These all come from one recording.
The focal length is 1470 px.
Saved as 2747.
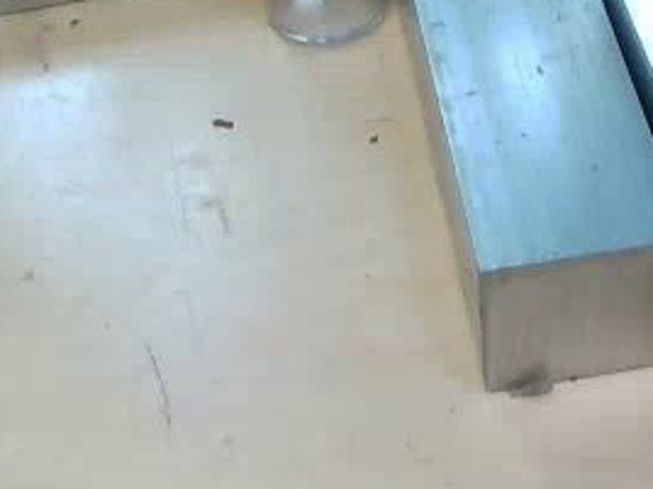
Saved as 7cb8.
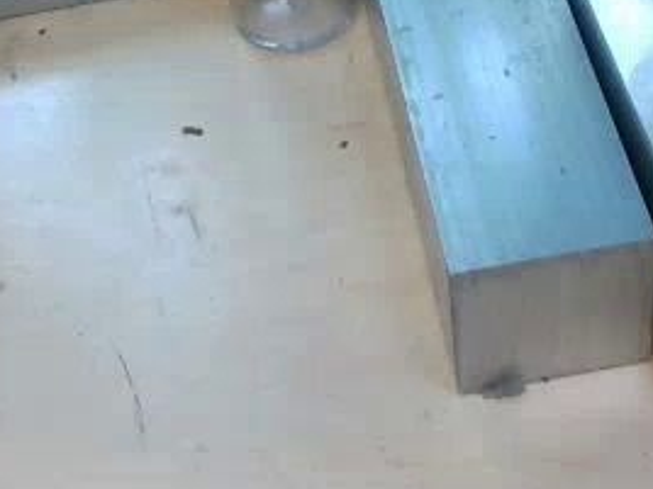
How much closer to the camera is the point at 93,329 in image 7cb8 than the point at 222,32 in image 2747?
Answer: 7 centimeters
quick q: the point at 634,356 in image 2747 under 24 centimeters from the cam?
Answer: no
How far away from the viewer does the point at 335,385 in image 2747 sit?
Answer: about 39 centimeters
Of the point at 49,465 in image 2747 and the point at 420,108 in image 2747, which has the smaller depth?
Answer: the point at 49,465 in image 2747
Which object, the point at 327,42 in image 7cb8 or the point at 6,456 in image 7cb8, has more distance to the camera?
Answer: the point at 327,42 in image 7cb8
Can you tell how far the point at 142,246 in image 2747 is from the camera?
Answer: about 43 centimeters
